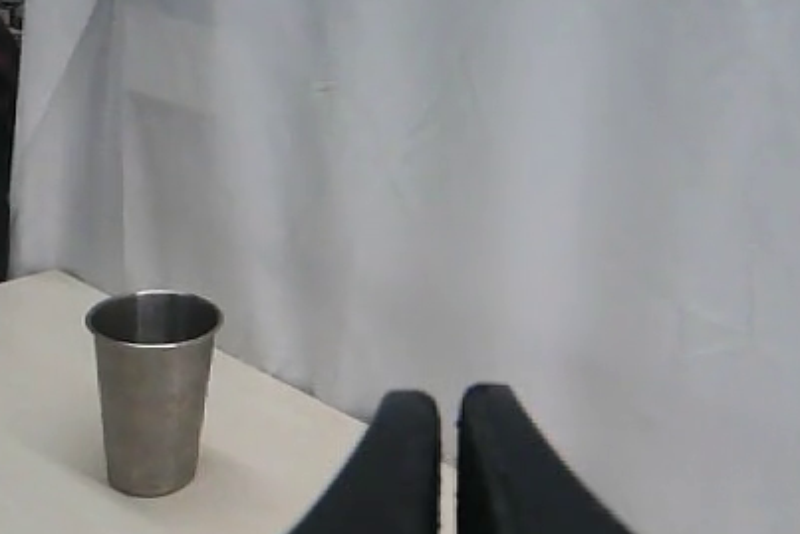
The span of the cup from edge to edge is 7.0 centimetres.
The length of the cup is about 14.1 centimetres.
